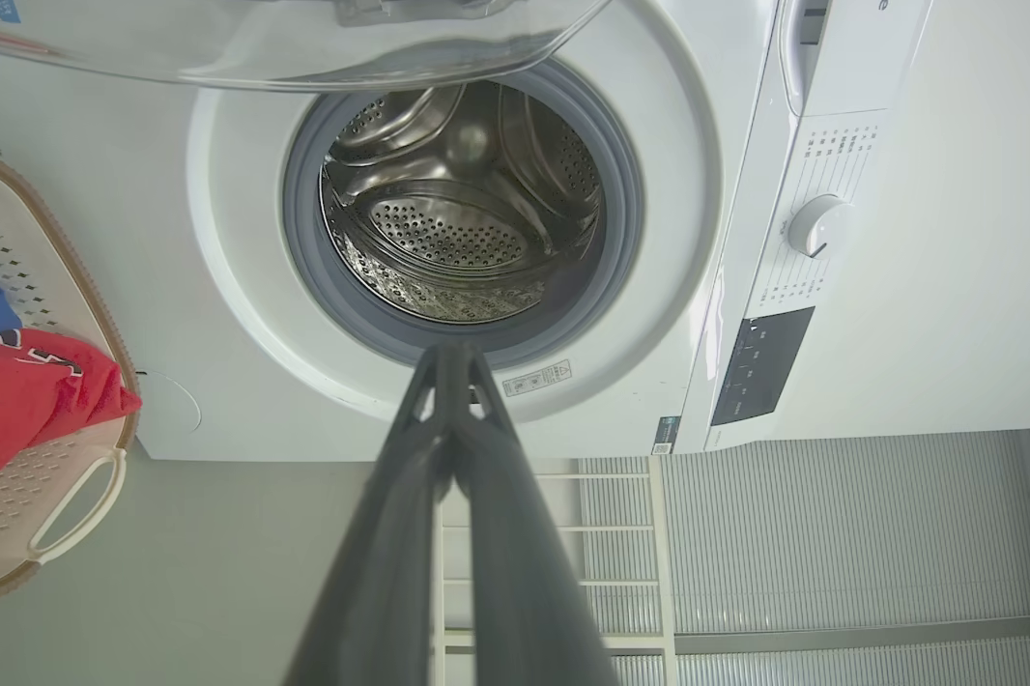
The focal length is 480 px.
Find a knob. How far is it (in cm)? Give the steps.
Pixel: (820, 223)
Edges: (806, 255), (835, 196)
Span in the image = √((835 − 806)² + (255 − 196)²) = 66 px
Actual span ≈ 5.7 cm
Depth = focal length × actual span / span in the image = 480 × 5.7 / 66 = 41.5 cm
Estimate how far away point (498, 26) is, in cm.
36.8
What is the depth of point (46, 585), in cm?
51.7
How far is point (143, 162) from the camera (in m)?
0.418
